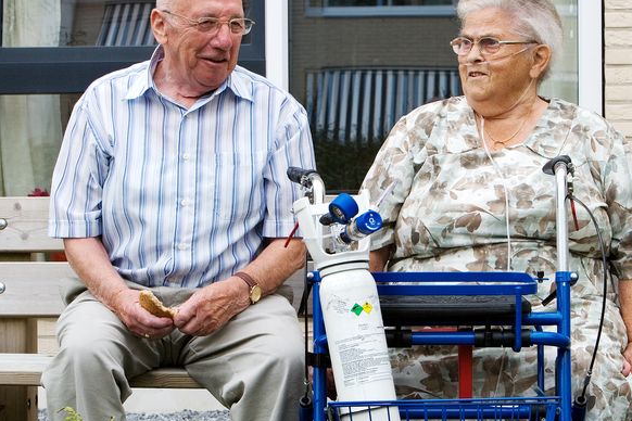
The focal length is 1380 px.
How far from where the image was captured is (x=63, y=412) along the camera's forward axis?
12.1 ft

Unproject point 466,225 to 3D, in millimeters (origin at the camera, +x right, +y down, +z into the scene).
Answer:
(413, 40, 3780)

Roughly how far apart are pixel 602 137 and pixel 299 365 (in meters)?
1.07

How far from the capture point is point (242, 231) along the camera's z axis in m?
4.05

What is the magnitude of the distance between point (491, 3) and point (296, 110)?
0.67 m

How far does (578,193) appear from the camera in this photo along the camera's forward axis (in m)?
3.79

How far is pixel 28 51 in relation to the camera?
7188 millimetres

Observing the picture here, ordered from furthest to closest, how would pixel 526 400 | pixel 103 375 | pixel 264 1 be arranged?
pixel 264 1 → pixel 103 375 → pixel 526 400

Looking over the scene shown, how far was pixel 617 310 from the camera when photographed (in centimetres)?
381

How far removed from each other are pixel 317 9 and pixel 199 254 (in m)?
3.21

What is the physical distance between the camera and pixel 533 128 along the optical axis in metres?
3.91

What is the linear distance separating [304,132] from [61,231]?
777 millimetres

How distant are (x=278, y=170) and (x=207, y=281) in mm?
388

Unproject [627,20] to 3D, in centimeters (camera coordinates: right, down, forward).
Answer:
(150, -92, 664)

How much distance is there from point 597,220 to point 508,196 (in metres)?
0.25

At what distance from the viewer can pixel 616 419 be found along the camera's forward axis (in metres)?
3.61

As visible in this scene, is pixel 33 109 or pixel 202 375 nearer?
pixel 202 375

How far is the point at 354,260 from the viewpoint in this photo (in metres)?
3.23

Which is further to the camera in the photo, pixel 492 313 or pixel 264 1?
pixel 264 1

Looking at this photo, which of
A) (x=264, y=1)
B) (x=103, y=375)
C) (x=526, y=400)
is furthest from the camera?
(x=264, y=1)

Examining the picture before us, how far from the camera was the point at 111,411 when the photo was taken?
3.69 metres

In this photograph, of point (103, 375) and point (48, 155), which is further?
point (48, 155)

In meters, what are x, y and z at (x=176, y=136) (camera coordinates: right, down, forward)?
(-0.41, -0.22, 4.10)
